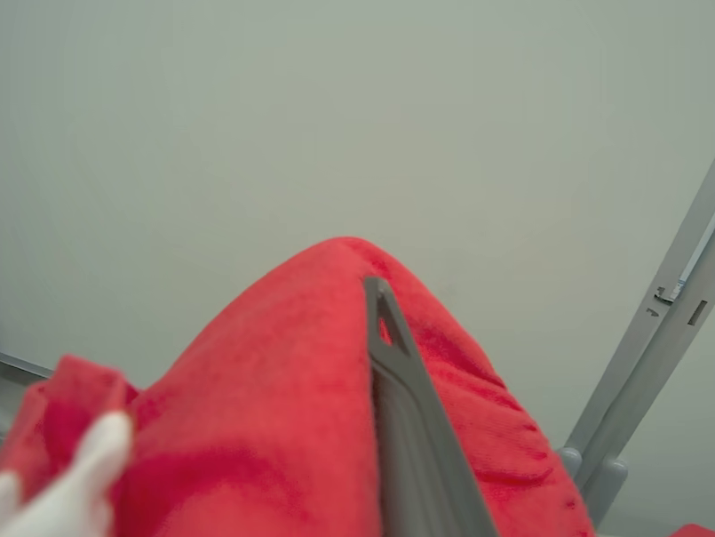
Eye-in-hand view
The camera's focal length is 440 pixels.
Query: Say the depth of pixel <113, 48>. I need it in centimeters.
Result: 51.9 cm
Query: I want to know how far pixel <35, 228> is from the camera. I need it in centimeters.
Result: 63.3 cm
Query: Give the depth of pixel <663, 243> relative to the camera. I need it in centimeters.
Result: 52.3 cm
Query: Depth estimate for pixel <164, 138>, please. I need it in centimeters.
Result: 55.6 cm
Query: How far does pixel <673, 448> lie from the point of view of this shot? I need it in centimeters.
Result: 61.5 cm
